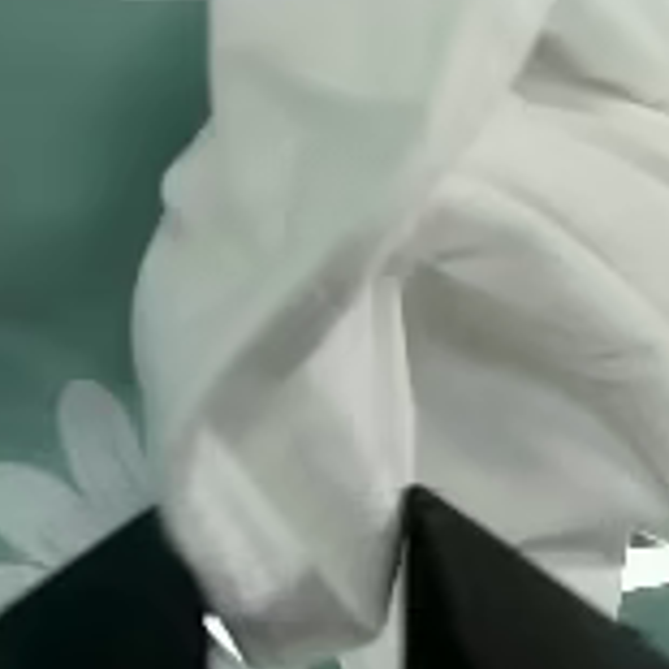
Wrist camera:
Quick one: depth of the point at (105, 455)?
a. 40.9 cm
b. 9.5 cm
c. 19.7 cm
c
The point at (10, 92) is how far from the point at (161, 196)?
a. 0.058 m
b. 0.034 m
b
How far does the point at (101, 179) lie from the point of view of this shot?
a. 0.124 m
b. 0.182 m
b
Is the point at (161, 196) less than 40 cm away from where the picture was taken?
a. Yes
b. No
a
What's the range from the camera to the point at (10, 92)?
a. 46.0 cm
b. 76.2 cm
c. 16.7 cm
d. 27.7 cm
c
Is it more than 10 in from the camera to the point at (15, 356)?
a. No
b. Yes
a
